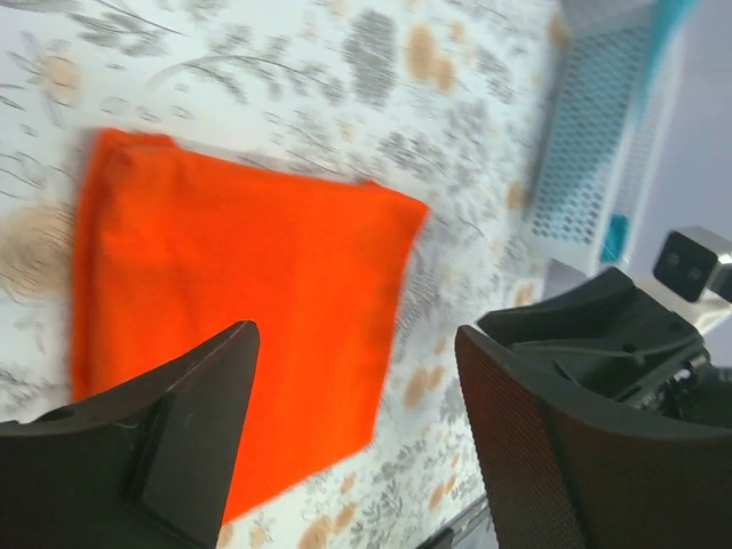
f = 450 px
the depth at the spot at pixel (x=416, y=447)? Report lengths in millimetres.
about 510 millimetres
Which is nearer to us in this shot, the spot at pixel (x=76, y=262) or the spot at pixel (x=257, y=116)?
the spot at pixel (x=76, y=262)
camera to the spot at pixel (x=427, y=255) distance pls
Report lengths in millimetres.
about 421 millimetres
